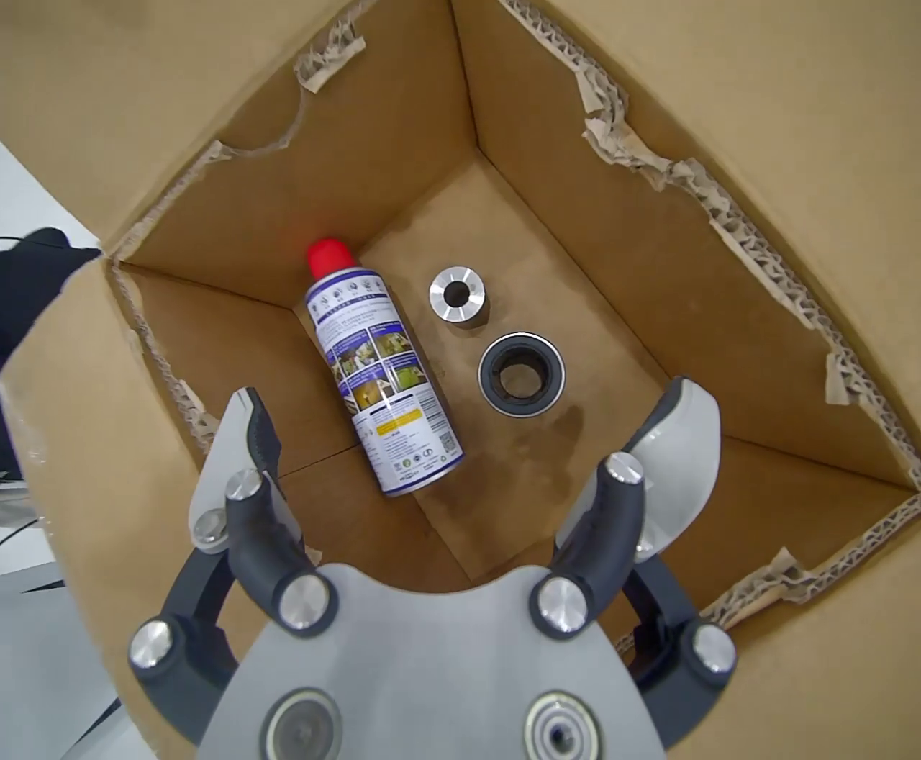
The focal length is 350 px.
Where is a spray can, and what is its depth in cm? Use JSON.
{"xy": [382, 374], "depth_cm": 23.0}
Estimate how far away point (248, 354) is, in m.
0.222
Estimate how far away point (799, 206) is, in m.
0.098
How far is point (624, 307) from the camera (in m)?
0.242
